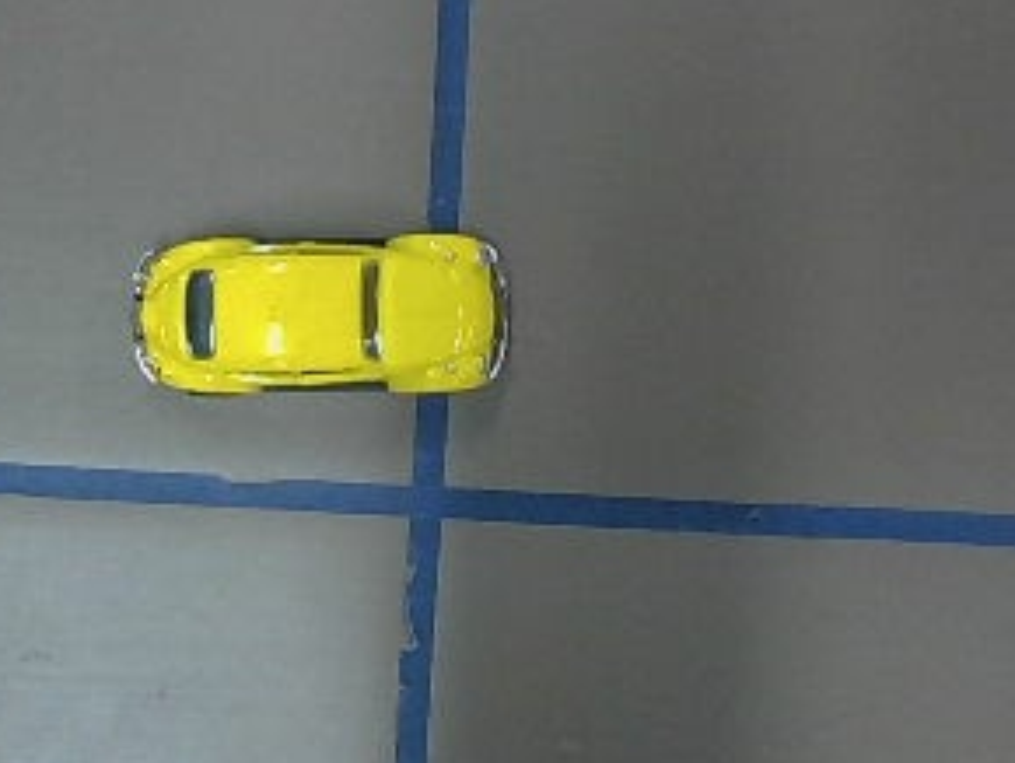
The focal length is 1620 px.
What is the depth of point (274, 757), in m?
0.507
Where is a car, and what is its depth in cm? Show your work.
Position in the image: (239, 313)
Edge pixels: (134, 316), (505, 310)
Apparent size = sqrt((505 - 134)**2 + (316 - 310)**2) = 371 px
Actual size ~ 11.1 cm
Distance = focal length * actual size / apparent size = 1620 * 11.1 / 371 = 48.5 cm
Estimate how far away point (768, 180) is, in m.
0.500
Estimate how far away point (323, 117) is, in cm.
50.1
